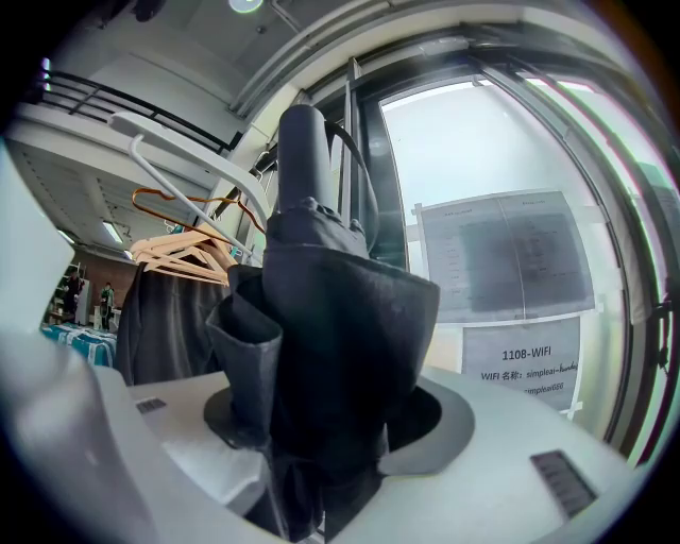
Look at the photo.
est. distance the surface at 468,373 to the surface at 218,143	345.0cm.
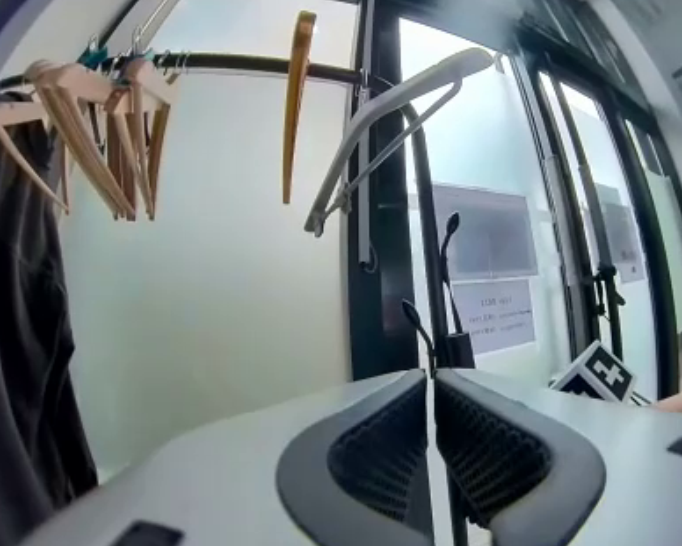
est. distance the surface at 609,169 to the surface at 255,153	161.1cm.
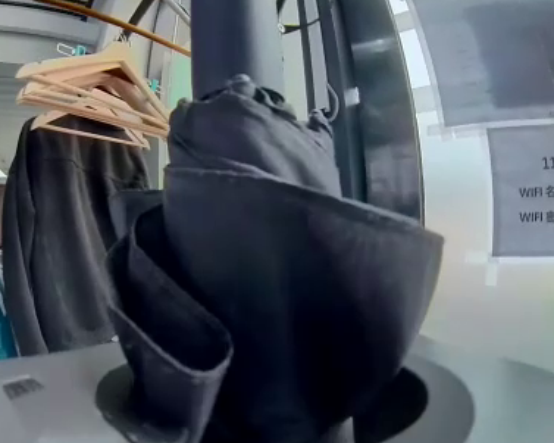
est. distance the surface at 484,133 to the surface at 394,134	15.3cm.
